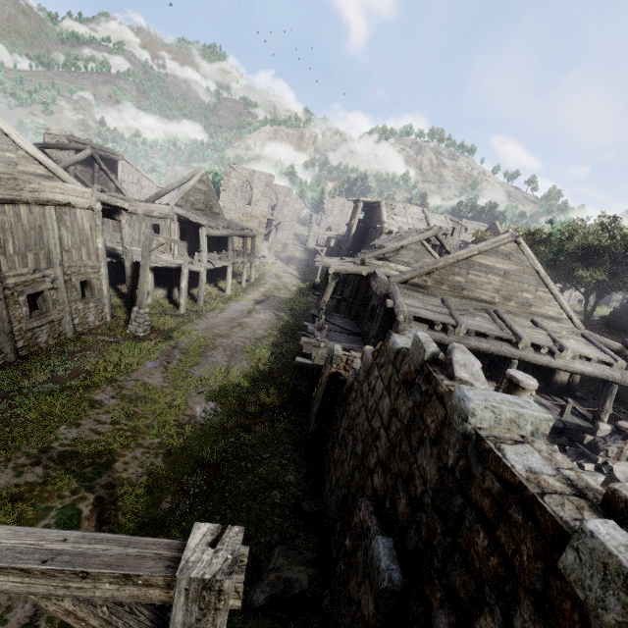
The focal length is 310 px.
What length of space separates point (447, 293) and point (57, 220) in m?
15.5

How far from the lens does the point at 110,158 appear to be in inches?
1439

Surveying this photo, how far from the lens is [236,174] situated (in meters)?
38.2

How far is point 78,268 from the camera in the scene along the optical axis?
12.9 meters

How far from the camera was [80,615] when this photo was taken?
1.62 metres

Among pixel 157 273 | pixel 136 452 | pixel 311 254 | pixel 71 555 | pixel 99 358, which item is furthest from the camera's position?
pixel 311 254

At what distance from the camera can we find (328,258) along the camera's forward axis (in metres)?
20.6

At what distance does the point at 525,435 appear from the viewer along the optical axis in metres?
2.79

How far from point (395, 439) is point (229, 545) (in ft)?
10.3

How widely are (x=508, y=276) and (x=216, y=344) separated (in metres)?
13.4

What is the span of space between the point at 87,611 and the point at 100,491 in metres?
6.55

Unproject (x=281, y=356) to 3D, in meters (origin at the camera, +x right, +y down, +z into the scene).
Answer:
(-1.68, 2.18, 16.02)

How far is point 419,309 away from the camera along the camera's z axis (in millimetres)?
11797

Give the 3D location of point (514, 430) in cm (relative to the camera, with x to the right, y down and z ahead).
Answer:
(177, 103, 277)

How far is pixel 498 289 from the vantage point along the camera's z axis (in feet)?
43.7

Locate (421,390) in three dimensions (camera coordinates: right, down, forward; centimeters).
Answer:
(135, 95, 394)

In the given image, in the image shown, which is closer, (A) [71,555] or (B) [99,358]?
(A) [71,555]

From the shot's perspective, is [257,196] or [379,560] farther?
[257,196]

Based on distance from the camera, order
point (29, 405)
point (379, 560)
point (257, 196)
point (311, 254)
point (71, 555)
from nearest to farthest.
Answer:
1. point (71, 555)
2. point (379, 560)
3. point (29, 405)
4. point (257, 196)
5. point (311, 254)

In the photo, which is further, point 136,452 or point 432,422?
point 136,452

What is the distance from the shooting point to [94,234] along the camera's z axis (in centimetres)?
1359

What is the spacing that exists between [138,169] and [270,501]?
45373 millimetres

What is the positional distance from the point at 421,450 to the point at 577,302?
47097mm
